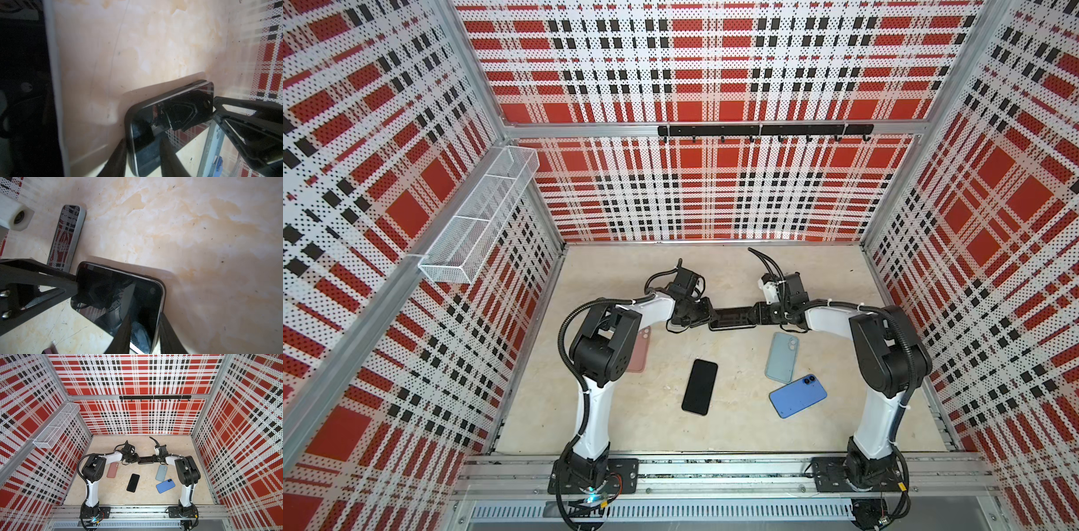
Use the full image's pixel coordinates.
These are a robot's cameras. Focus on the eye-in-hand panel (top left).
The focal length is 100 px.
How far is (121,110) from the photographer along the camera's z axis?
3.60 inches

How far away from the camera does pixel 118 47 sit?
81mm

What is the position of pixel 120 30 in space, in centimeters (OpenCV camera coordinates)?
(-1.9, -4.3, 8.0)

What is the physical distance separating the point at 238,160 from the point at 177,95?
65.8 centimetres

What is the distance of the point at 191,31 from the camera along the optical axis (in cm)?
13.3

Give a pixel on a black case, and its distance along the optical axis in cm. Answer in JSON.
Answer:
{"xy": [127, 119], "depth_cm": 9.0}

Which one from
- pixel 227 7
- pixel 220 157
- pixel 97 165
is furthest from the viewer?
pixel 220 157

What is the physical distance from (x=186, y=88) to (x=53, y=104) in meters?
0.129

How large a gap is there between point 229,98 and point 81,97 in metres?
0.196

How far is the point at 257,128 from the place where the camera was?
0.382ft

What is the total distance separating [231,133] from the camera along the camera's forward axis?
136mm

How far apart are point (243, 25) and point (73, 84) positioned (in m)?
0.383

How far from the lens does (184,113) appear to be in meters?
0.125

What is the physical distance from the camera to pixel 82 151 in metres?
0.077

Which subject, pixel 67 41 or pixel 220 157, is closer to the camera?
pixel 67 41

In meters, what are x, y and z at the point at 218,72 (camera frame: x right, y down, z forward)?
(0.152, -0.029, 0.202)

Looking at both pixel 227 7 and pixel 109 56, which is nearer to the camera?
pixel 109 56

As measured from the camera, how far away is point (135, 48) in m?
0.090
